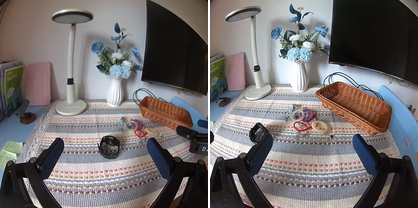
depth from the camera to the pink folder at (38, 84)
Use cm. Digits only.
47.4
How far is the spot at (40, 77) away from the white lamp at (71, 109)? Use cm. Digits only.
27.8
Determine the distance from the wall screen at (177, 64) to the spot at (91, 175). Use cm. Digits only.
72.1
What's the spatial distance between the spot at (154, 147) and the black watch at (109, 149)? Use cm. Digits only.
21.9
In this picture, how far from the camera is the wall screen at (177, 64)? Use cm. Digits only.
47.0
